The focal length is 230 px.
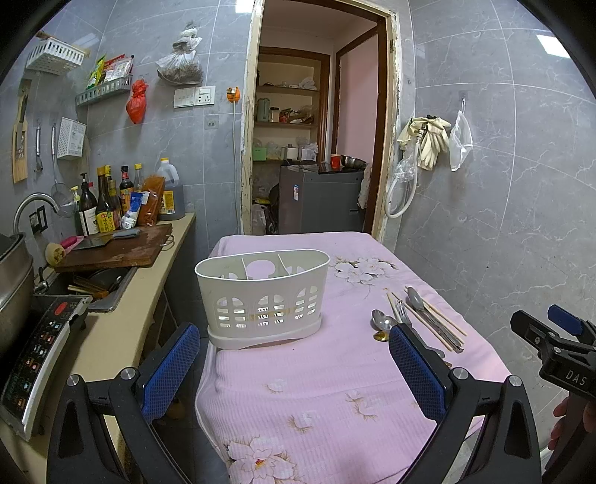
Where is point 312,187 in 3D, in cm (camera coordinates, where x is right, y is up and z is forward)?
(11.4, 44.5, 137.7)

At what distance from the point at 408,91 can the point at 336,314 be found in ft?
3.899

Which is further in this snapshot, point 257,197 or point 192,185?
point 257,197

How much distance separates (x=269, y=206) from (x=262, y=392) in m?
1.899

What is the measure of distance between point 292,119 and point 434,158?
1.595m

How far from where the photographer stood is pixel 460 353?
0.301 metres

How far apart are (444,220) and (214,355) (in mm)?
1023

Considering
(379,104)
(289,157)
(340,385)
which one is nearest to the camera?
(340,385)

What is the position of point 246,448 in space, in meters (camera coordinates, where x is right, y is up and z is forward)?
(-0.052, -0.202, 0.180)

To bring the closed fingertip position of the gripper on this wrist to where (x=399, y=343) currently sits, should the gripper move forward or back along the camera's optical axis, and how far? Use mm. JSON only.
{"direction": "back", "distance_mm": 36}

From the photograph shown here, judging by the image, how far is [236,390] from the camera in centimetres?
25.4

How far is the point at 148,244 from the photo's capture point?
54.3 cm

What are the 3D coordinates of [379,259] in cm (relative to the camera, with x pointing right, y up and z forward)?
(23.8, -0.1, 61.4)

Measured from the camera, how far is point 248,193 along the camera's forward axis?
954mm

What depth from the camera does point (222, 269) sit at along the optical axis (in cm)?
32.0

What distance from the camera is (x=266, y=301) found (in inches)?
11.57

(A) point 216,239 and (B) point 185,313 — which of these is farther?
(B) point 185,313

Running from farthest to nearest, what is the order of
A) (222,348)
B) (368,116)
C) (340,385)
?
(368,116), (222,348), (340,385)

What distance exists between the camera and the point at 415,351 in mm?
81

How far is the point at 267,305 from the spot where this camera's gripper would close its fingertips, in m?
0.173

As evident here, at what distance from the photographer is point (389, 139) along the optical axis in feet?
3.233

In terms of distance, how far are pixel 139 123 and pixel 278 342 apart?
38.39 inches

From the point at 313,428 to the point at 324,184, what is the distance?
1.368 metres

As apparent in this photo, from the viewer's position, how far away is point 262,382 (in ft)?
0.888

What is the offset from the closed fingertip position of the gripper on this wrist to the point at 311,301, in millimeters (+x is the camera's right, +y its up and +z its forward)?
(26, -27, 202)

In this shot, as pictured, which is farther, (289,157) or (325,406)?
(289,157)

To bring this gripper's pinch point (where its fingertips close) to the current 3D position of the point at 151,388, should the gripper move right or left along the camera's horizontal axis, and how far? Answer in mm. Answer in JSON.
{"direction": "left", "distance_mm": 51}
